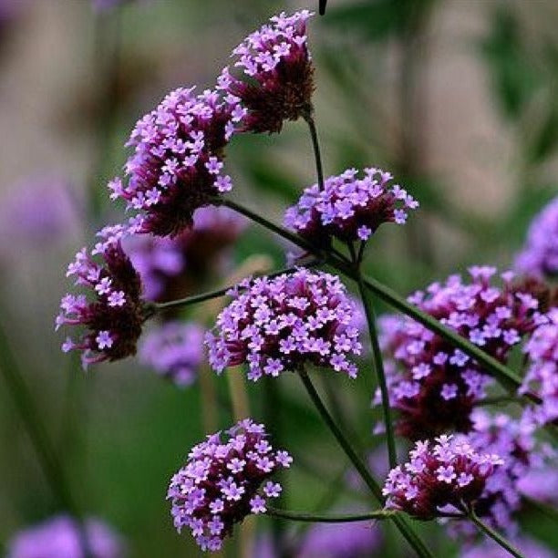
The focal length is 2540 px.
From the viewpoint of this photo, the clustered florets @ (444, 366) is 539 millimetres away.
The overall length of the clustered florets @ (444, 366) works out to 41 millimetres.
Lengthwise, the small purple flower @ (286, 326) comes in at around 29 millimetres.
